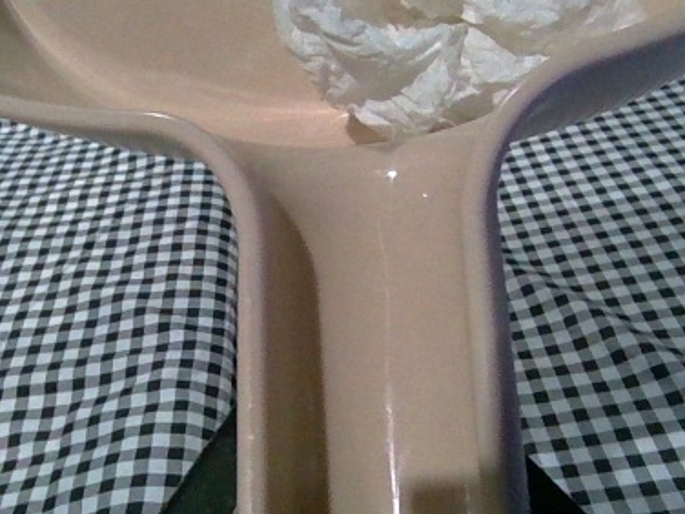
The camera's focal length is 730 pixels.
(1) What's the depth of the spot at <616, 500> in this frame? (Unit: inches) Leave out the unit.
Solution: 18.3
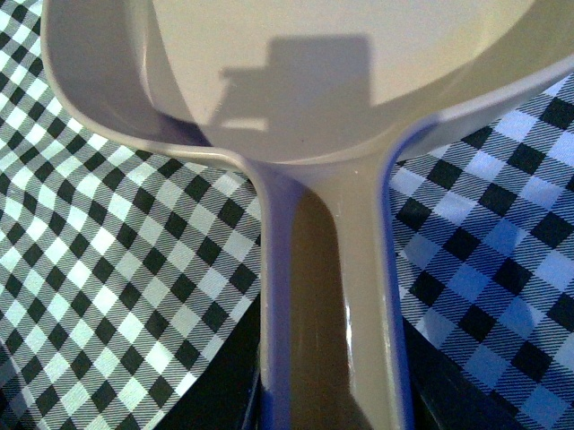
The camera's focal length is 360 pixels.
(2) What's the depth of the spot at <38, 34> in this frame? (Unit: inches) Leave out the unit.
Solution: 8.7
